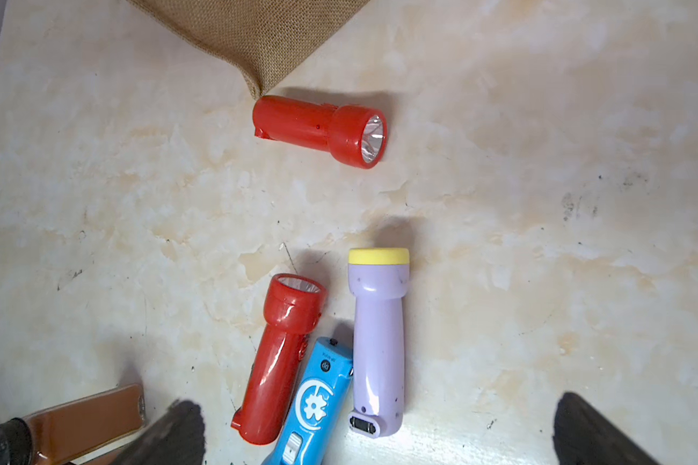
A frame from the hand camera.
- pointing line of jaws within 4 centimeters of the lilac flashlight at column 378, row 267
- Nope.
- Determine if the end effector, advanced 10 centimeters along its pointing direction, would still be short of the red flashlight at column 296, row 296.
- Yep.
- gripper pushed 20 centimeters where it points... still short of the lilac flashlight at column 378, row 267?
- Nope.
- how far is the red flashlight at column 296, row 296 off the gripper centerline, left or right? Roughly is fine.
- 6 centimeters to the left.
